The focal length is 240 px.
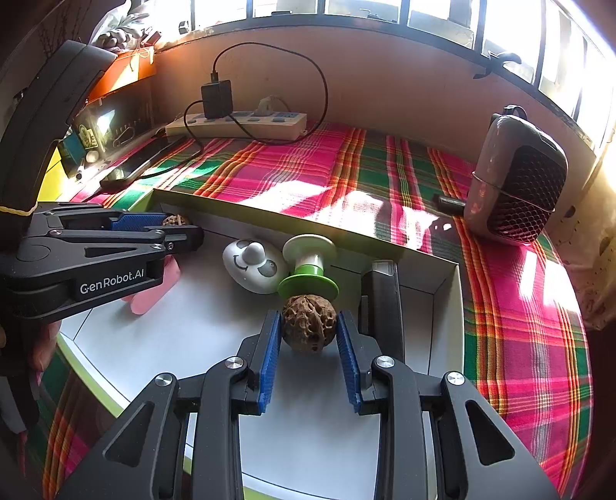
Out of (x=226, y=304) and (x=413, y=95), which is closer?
(x=226, y=304)

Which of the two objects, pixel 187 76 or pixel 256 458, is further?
pixel 187 76

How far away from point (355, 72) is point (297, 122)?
15.2cm

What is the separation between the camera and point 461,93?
265 mm

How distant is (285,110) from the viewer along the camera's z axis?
1.260ft

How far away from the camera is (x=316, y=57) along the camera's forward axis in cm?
30.1

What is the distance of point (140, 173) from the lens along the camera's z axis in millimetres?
251

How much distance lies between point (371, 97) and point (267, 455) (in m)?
0.472

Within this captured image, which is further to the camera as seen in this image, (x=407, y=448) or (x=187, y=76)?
(x=187, y=76)

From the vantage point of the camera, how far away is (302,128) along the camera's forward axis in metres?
0.333

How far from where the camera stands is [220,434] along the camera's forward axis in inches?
1.76

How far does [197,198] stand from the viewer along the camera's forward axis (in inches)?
6.29

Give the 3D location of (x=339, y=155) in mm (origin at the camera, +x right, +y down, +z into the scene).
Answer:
(44, -136, 291)

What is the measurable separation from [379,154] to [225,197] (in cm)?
22.4

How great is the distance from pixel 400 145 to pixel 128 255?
397 millimetres

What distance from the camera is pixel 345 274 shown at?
0.524 ft

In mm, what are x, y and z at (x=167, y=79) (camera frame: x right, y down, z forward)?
(-318, -411, 355)
